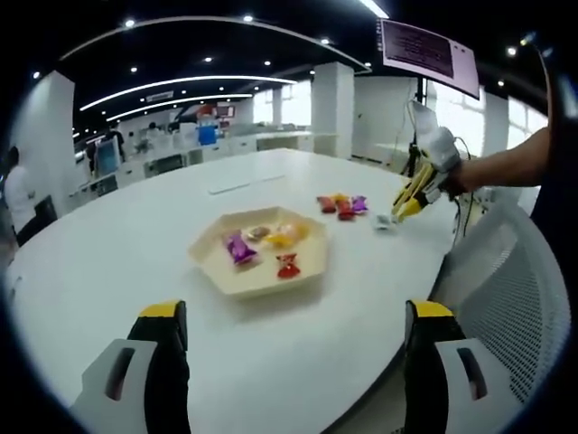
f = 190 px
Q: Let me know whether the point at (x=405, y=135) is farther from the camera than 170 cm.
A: Yes.
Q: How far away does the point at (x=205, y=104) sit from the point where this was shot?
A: 520.1 cm.
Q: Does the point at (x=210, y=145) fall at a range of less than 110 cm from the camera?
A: No.
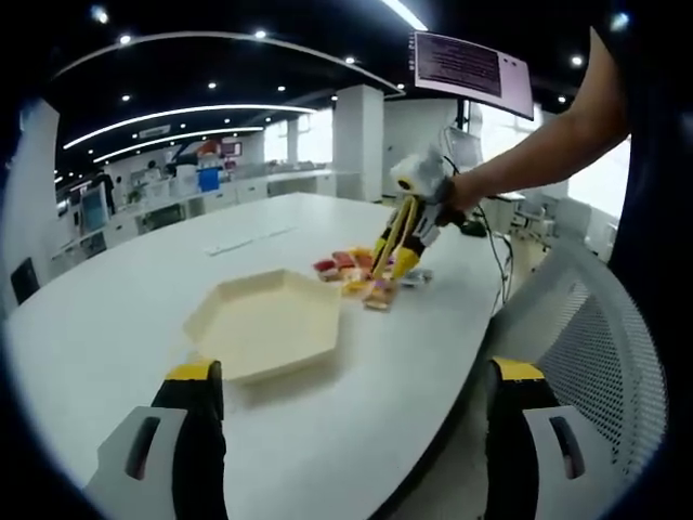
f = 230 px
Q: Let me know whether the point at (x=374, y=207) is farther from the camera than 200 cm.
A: No.
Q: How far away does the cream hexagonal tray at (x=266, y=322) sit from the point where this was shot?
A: 29.0 cm.
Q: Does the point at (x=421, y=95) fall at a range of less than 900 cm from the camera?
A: Yes.
